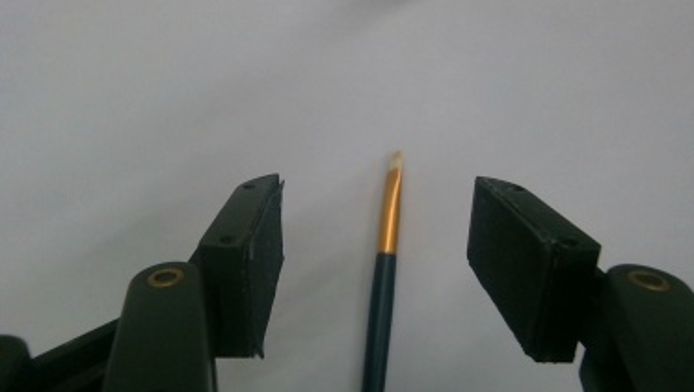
Find which of point (220,25) and the brush at (380,296) lies farther from the camera.
[a] point (220,25) [b] the brush at (380,296)
a
How far from the camera would you say point (60,197) is?
[a] 152 mm [b] 78 mm
a
Quick one: depth of point (505,155)?
[a] 173 mm [b] 354 mm
a
Please tell me the depth of point (244,220) as seen from the camera.
[a] 81 mm [b] 162 mm
a
how far away is point (486,112) from the camera in this shot
[a] 682 mm [b] 1323 mm [c] 181 mm [d] 351 mm
c
Quick one: depth of point (226,235)?
[a] 40 mm [b] 76 mm
b
please estimate depth for point (47,54)
[a] 39 mm [b] 107 mm [c] 65 mm [d] 177 mm
d
